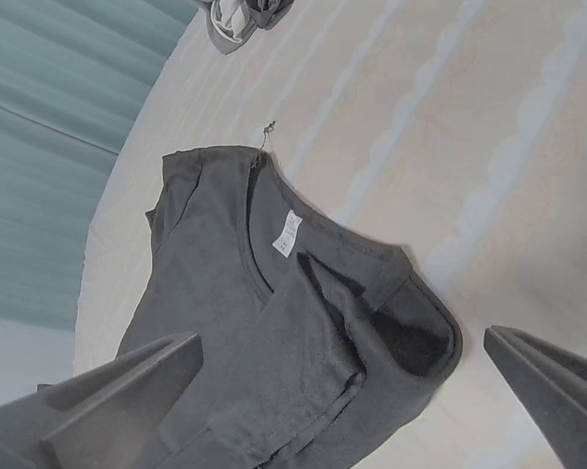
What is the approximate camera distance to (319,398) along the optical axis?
16.2cm

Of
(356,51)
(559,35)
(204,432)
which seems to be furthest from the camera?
(204,432)

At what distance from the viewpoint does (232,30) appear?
0.423 meters

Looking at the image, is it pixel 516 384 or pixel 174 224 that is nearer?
pixel 516 384

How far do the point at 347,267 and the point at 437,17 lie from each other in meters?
0.180

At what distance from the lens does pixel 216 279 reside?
0.294 meters

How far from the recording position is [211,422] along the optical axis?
9.61 inches

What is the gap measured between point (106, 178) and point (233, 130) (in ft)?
5.493

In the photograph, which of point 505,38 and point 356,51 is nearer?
point 505,38

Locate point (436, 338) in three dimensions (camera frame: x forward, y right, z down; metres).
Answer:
(0.130, 0.064, 0.049)

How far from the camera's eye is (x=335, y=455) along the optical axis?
0.155m

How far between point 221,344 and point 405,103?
238 mm

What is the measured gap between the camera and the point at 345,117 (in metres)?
0.214

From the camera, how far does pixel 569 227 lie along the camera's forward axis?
9.6 cm

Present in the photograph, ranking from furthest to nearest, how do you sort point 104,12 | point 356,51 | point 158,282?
point 104,12 → point 158,282 → point 356,51

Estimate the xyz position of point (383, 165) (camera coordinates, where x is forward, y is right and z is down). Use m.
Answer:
(0.179, 0.055, -0.041)

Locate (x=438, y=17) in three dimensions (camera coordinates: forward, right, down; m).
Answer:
(0.163, 0.097, -0.146)

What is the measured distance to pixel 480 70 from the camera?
13.5 cm

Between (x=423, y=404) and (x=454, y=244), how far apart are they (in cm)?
7.6

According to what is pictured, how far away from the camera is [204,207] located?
0.348 m

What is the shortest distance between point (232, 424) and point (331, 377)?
0.120 meters

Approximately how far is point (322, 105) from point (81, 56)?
160.8cm

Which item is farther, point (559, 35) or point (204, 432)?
point (204, 432)
